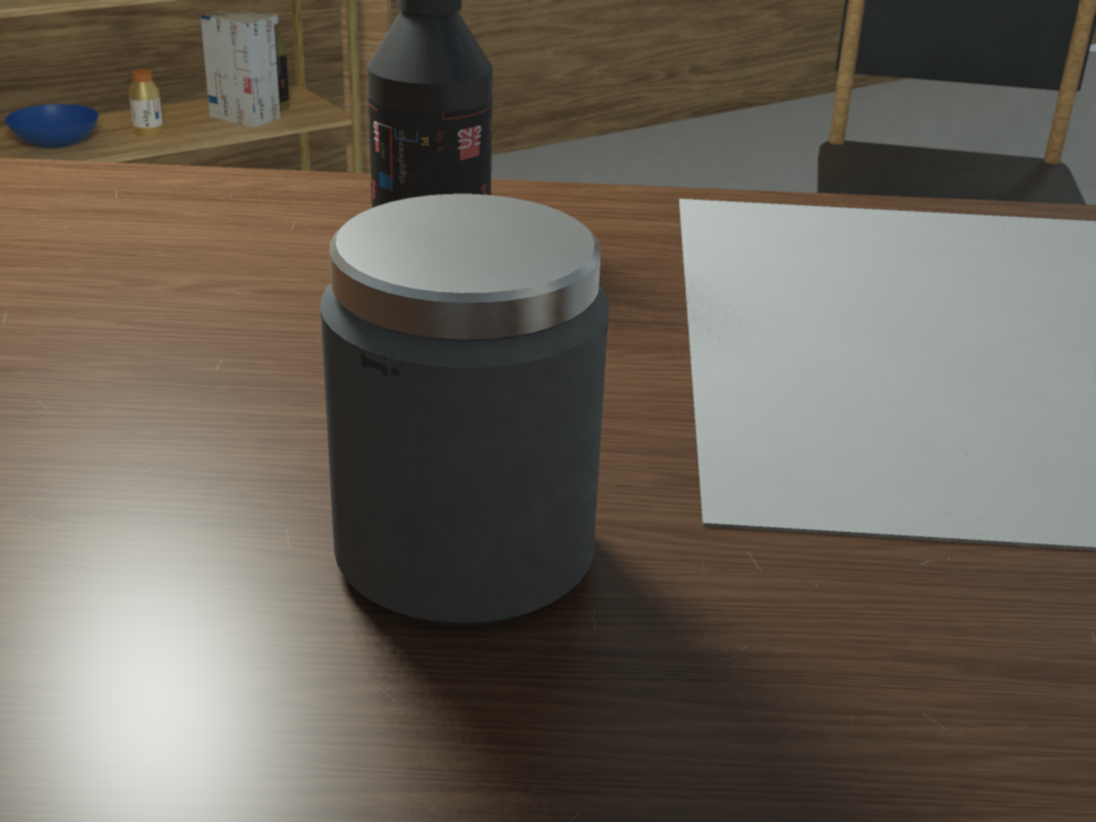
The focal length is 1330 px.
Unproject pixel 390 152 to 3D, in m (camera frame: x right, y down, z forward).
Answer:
(-0.075, -0.123, 0.633)

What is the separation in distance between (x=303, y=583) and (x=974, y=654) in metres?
0.21

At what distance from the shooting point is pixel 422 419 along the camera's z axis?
375 mm

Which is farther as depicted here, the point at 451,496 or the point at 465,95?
the point at 465,95

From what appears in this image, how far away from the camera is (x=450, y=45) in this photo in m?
0.61

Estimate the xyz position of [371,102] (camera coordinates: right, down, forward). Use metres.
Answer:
(-0.084, -0.147, 0.634)

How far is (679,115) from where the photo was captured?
404.2 cm

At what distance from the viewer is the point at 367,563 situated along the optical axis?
1.350 ft

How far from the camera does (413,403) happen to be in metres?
0.37

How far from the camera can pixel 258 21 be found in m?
2.21

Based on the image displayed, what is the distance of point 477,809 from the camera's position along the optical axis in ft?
1.15

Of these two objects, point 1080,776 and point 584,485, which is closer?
point 1080,776

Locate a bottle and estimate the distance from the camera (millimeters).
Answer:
[429,106], 617 millimeters

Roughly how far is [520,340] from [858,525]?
0.17m

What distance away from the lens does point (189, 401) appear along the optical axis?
53.5 cm

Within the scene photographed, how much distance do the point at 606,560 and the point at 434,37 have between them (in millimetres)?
285

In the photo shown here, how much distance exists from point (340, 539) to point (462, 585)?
0.05 meters

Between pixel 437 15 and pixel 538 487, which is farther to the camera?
pixel 437 15
